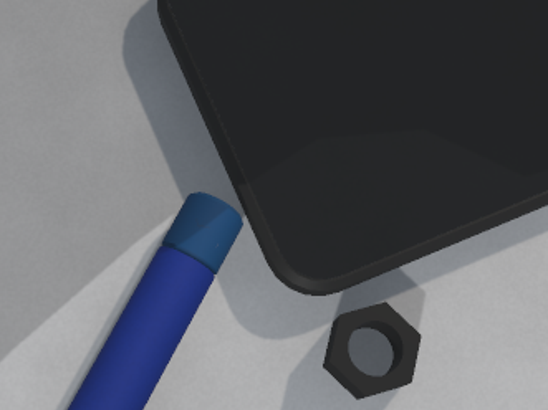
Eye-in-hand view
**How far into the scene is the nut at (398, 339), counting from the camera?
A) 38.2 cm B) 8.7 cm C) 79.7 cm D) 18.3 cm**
D)

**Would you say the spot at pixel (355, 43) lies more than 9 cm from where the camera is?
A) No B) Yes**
B)

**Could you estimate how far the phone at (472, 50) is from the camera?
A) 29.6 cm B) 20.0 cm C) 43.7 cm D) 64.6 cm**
B)

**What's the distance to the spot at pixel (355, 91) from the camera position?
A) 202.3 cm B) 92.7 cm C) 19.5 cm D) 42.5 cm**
C)

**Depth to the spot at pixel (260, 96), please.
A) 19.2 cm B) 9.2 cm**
A)

